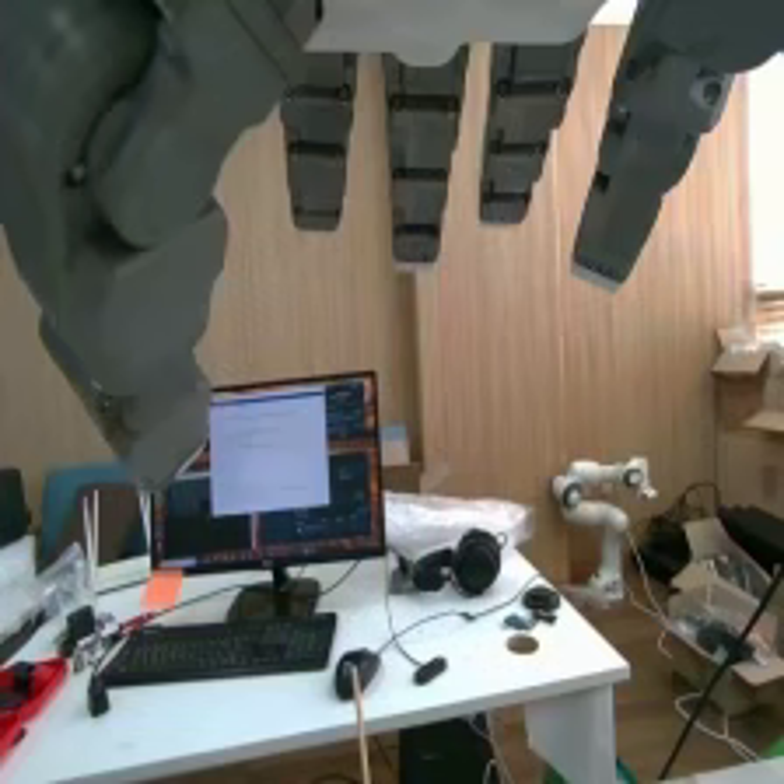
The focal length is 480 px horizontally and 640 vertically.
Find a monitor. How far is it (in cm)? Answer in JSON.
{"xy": [288, 470], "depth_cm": 110.4}
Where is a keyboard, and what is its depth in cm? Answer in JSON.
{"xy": [204, 652], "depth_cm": 93.5}
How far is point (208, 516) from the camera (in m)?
1.100
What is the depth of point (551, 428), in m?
2.773
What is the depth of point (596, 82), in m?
2.840
